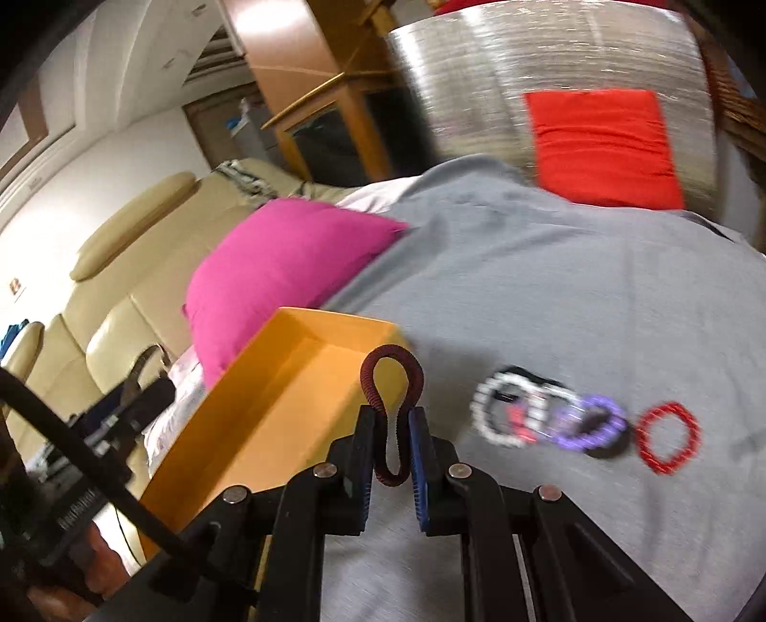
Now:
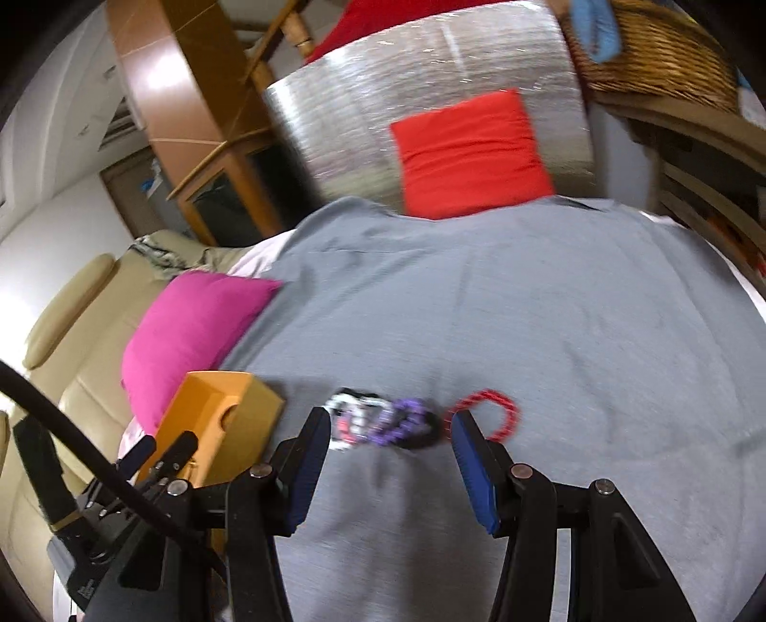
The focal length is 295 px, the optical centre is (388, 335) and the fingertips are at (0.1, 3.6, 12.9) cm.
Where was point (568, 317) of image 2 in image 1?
[727, 343]
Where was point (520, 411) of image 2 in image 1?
[700, 432]
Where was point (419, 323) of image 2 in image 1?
[590, 307]
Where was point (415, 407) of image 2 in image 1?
[614, 409]
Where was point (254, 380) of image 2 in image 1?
[395, 331]
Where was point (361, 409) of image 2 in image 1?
[541, 398]
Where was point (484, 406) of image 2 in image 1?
[670, 420]
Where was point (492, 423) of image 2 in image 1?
[678, 440]
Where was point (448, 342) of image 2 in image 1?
[625, 337]
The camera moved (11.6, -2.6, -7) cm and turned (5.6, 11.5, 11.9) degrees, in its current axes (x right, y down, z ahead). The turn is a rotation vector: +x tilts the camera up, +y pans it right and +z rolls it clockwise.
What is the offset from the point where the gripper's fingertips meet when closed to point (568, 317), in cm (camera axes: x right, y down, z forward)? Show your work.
Match in image 1: (727, 343)
Lens distortion: too large to triangulate
Depth by eye ≈ 28.5 cm
Right of the camera ≈ 20.3 cm
Down from the camera ≈ -2.0 cm
From the fingertips = (right, down, depth) - fingertips = (20.3, -2.0, 28.5) - (0.1, 3.6, 12.9) = (20.2, -5.6, 15.6) cm
Between the fingers? no
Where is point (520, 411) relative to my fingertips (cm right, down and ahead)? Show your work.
Match in image 1: (700, 432)
Lens distortion: too large to triangulate
Depth by eye ≈ 23.4 cm
Right of the camera ≈ 11.6 cm
Down from the camera ≈ 6.7 cm
From the fingertips = (right, down, depth) - fingertips = (11.6, 6.7, 23.4) - (0.1, 3.6, 12.9) = (11.5, 3.1, 10.5) cm
Between the fingers? no
